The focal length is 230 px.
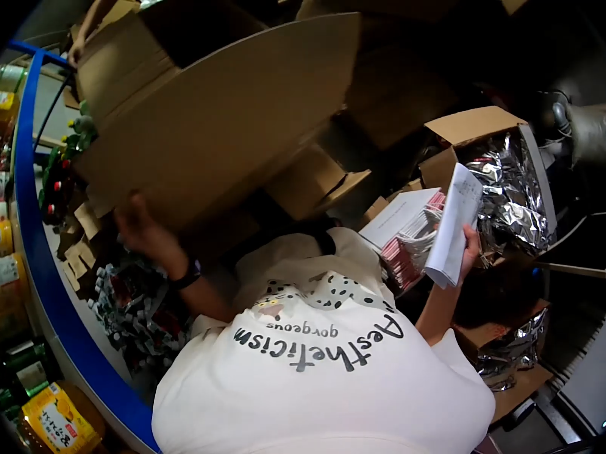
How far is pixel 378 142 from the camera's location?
1077 mm

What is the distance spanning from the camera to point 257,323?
9.77 inches

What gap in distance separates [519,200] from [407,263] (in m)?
0.408

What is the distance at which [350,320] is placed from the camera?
0.842 ft

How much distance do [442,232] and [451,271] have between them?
0.062 m

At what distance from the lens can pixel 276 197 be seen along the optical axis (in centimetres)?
68.3

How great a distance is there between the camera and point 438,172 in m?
0.518

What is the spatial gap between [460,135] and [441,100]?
0.824 m

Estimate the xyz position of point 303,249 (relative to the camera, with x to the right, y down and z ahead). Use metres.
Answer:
(0.002, 0.046, 0.478)

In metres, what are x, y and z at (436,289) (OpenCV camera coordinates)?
(0.243, 0.113, 0.361)

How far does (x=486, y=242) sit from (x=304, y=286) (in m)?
0.476

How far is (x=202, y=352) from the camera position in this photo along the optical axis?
232 mm

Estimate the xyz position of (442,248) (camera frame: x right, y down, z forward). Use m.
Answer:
(0.207, 0.031, 0.301)

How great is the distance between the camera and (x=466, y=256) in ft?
1.083

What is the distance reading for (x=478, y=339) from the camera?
1.682 feet

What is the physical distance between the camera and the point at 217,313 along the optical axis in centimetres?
33.1

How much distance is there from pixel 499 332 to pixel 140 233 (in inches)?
36.18
